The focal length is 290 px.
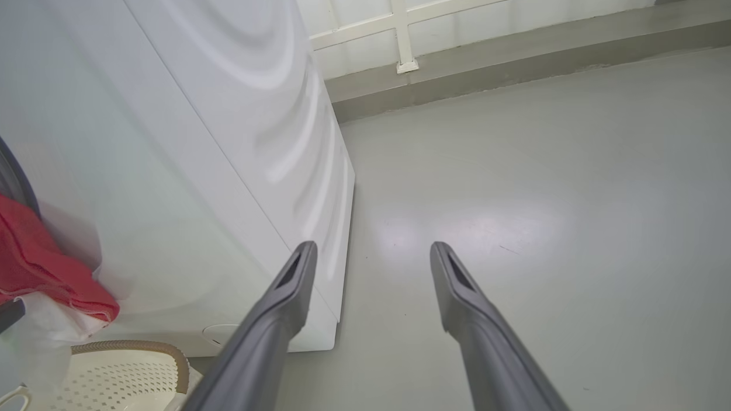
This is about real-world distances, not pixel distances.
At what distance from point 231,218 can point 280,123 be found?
166 mm

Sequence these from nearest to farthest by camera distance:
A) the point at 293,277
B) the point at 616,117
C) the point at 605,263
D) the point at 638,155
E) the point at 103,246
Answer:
the point at 293,277
the point at 103,246
the point at 605,263
the point at 638,155
the point at 616,117

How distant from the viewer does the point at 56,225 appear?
0.260 m

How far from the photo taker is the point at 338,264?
1.583ft

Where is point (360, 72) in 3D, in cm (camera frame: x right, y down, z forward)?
(-2.1, -50.5, 113.2)

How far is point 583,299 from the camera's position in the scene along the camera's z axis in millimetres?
393

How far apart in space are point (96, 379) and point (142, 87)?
0.485 m

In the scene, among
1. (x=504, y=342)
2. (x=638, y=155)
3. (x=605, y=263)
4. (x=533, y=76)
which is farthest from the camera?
(x=533, y=76)

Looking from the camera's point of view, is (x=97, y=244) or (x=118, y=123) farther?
(x=97, y=244)

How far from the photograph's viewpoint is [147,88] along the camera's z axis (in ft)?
0.586

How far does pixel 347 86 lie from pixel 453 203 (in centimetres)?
67.2

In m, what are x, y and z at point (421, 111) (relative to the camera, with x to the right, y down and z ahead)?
(0.172, -0.295, 0.932)

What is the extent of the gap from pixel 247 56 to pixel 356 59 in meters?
0.889

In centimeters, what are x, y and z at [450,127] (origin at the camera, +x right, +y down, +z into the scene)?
(23.3, -21.6, 81.9)

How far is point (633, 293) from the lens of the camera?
38.0 cm

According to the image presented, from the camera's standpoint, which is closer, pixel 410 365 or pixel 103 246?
pixel 103 246

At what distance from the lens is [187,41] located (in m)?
0.221

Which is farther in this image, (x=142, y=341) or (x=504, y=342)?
(x=142, y=341)

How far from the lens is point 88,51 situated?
147 millimetres

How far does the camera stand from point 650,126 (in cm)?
61.6

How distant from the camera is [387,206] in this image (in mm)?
639

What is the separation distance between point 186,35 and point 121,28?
0.060 m

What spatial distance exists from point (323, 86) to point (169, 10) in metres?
0.396
